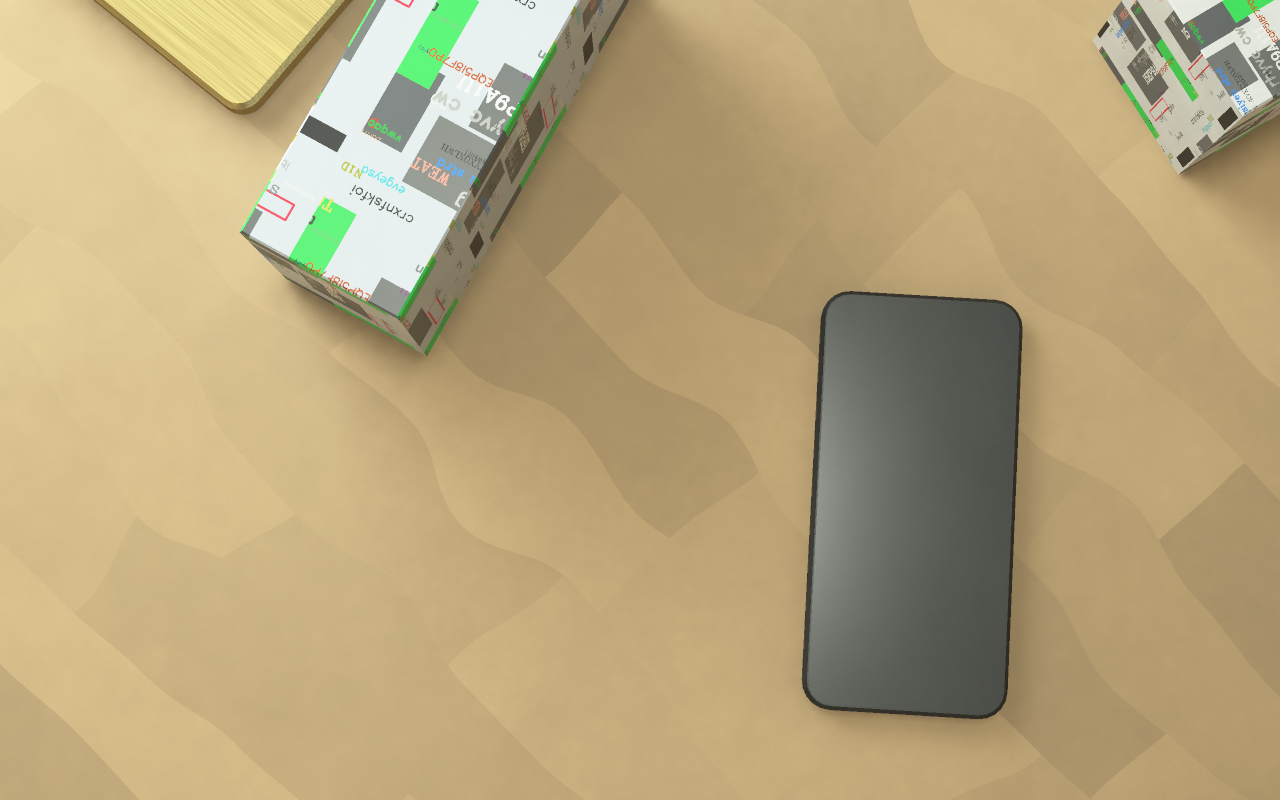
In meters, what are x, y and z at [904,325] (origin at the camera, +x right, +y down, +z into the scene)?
(0.102, -0.029, 0.818)

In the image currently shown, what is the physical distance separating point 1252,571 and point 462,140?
34.3 cm

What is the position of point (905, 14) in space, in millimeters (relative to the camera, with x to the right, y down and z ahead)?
(105, -152, 841)

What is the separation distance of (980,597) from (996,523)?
0.095ft

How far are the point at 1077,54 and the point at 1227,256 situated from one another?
99 mm

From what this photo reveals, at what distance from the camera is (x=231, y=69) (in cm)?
82.7

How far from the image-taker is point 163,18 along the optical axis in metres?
0.830

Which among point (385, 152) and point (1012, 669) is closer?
point (385, 152)

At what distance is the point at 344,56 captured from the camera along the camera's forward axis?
0.742 m

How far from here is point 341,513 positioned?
0.819 m

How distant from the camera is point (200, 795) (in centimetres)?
80.7

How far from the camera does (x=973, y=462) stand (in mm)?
812

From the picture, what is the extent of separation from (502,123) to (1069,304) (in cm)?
24.0

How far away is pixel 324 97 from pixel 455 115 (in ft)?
0.151

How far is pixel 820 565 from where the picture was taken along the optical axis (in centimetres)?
80.7

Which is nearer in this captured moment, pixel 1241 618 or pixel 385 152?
pixel 385 152

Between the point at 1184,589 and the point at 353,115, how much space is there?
0.360 m

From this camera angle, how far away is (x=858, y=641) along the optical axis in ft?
2.638

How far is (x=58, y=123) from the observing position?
837 millimetres

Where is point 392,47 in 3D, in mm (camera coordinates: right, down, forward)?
(-86, -123, 742)
